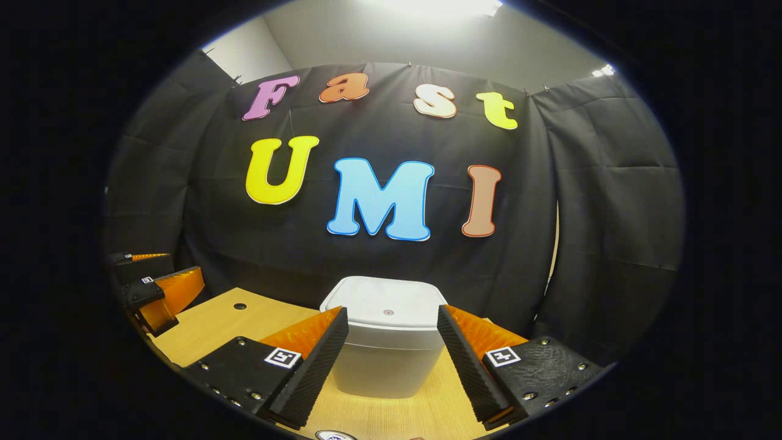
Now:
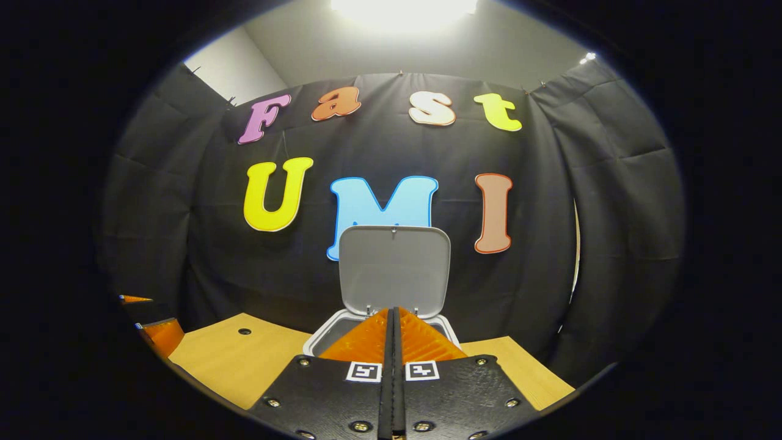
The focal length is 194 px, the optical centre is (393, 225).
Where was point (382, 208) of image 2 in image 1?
[382, 187]
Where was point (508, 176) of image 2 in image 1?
[498, 170]
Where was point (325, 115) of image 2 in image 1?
[333, 98]
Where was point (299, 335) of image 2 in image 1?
[294, 309]
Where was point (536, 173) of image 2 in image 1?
[525, 169]
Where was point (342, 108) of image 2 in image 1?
[350, 93]
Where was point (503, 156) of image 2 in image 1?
[496, 151]
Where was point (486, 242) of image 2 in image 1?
[472, 227]
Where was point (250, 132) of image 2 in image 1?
[256, 110]
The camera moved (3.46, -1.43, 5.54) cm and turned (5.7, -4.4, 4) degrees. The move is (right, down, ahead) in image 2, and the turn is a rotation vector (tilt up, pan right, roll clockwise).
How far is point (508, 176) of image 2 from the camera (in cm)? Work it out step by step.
Same point in image 1: (498, 170)
Lens distortion: too large to triangulate
Estimated depth ≈ 56.2 cm
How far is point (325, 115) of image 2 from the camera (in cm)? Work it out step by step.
Same point in image 1: (333, 98)
Lens distortion: too large to triangulate
Estimated depth ≈ 61.6 cm
